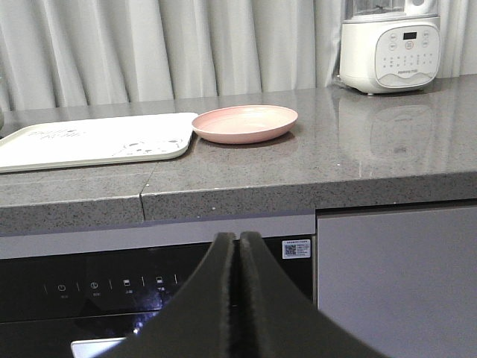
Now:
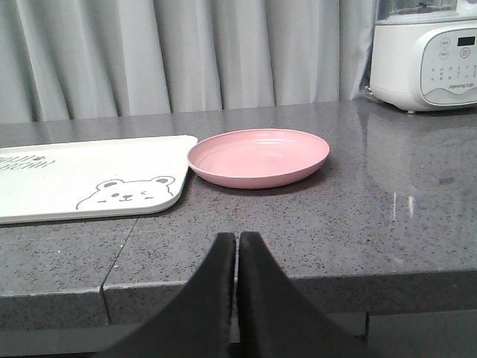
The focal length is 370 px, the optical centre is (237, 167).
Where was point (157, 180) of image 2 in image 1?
[169, 141]
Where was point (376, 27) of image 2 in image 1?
[343, 25]
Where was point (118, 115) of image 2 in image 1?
[129, 102]
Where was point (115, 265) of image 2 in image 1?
[147, 184]
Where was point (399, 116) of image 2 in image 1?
[361, 98]
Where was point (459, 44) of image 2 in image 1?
[404, 38]
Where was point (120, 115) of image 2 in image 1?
[130, 102]
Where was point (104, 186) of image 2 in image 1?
[129, 145]
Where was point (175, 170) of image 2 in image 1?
[182, 135]
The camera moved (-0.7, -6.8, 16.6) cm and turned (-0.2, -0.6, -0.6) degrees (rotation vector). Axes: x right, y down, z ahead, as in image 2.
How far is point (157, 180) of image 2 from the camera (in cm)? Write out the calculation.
Same point in image 1: (169, 141)
Lens distortion: small
Without the rotation = (169, 141) rotated by (0.2, 0.6, 0.6) degrees = (173, 139)
Shift in y = 139 - 180 = -41 px
Pixels from centre = 139 - 167 = -28 px
Depth = (focal length * move down - pixels from centre * move ahead) / shift = (370 * (-6.8) - (-28) * 16.6) / (-41) = (-2516 - (-464.8)) / (-41) = -2051.2 / (-41) = 50.0 cm
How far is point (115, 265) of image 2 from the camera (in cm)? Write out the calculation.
Same point in image 1: (147, 184)
Lens distortion: small
Without the rotation = (147, 184) rotated by (0.2, 0.6, 0.6) degrees = (151, 182)
Shift in y = 182 - 265 = -83 px
Pixels from centre = 182 - 167 = 15 px
Depth = (focal length * move down - pixels from centre * move ahead) / shift = (370 * (-6.8) - 15 * 16.6) / (-83) = (-2516 - 249) / (-83) = -2765 / (-83) = 33.3 cm
